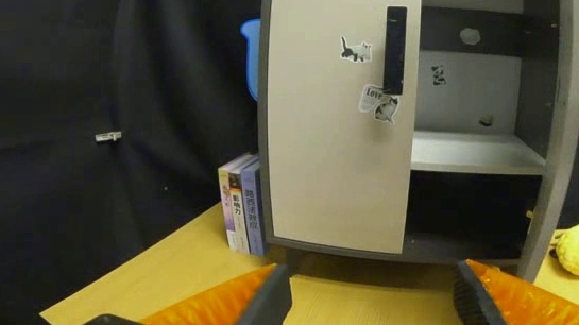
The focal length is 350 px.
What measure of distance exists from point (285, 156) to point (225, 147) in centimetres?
55.2

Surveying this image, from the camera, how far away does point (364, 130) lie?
1.754 feet

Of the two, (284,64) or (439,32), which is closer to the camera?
(284,64)

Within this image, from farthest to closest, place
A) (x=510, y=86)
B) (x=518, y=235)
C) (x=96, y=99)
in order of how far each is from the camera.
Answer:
(x=96, y=99)
(x=510, y=86)
(x=518, y=235)

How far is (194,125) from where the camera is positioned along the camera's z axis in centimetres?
111.7

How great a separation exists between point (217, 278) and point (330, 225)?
32.5 centimetres

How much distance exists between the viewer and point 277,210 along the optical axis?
66.0cm

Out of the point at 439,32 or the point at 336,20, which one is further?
the point at 439,32

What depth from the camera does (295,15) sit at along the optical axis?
507 mm

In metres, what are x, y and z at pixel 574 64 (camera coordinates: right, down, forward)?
(0.390, -0.143, 0.329)

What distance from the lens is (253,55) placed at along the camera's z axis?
3.198 ft

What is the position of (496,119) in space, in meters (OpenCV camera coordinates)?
(0.495, -0.105, 0.701)

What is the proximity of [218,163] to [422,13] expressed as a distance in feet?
2.71

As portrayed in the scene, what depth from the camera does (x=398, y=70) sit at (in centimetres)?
44.6

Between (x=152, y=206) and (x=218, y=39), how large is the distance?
0.75 metres

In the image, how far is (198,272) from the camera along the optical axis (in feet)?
2.51

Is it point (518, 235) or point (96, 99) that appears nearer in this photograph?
point (518, 235)

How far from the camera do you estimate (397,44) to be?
43.2 centimetres

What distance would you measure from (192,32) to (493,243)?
3.513 feet

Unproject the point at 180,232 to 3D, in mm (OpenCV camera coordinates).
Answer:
(-326, 236, 949)

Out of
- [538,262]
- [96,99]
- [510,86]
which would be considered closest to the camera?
[538,262]

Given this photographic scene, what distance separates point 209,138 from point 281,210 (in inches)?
22.04

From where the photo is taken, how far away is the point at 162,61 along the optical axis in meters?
1.06
